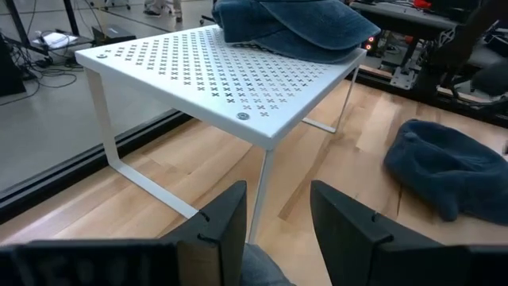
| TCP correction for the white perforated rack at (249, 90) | left by 1.6 cm, up by 2.4 cm |
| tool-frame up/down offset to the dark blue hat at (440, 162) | down by 8.8 cm |
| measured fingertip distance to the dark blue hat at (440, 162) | 34.9 cm |
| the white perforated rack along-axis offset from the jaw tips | 13.4 cm |
